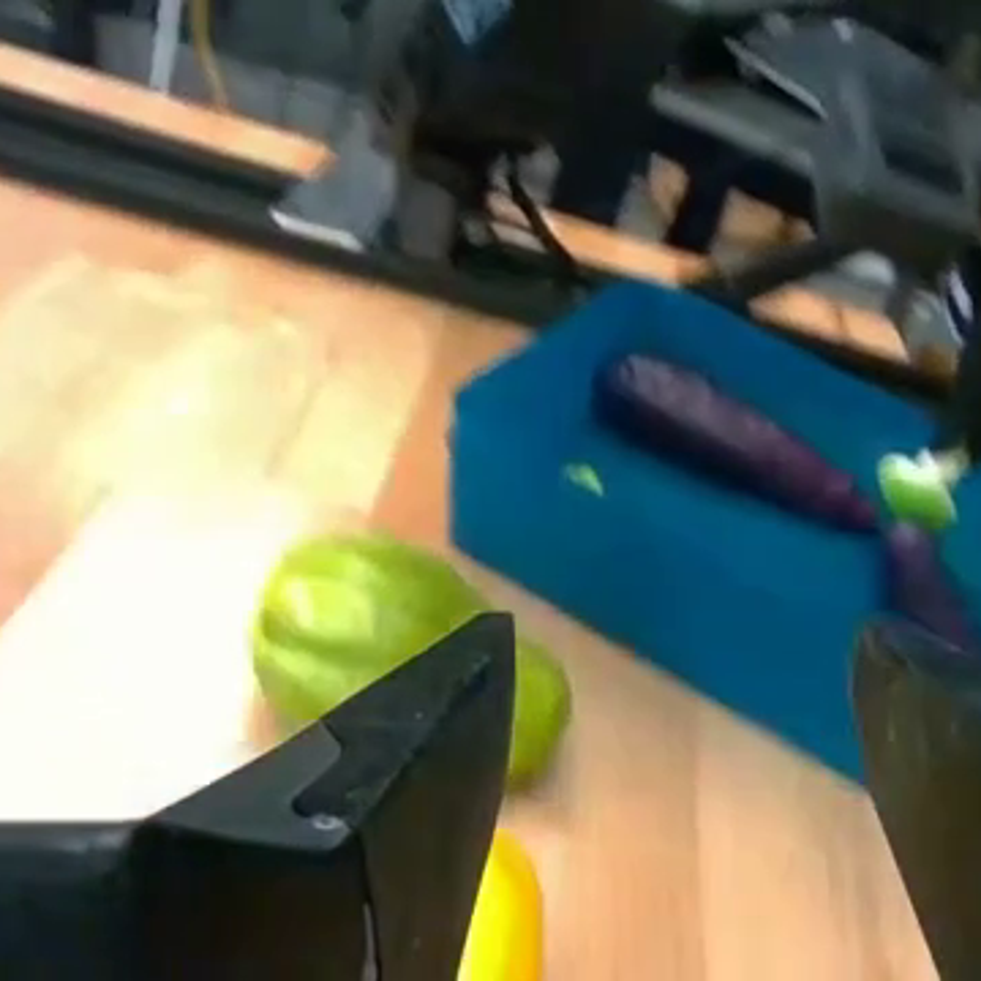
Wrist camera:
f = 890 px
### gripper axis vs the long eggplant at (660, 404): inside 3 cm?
No

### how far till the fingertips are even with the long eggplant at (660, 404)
About 34.5 cm

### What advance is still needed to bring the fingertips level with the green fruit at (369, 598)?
About 13.9 cm

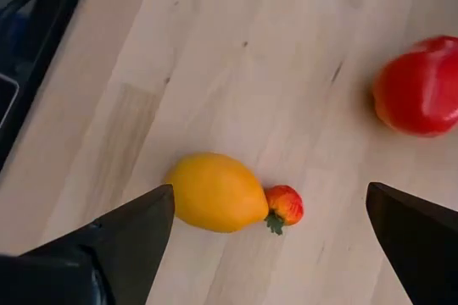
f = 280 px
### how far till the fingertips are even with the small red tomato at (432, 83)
About 11.3 cm

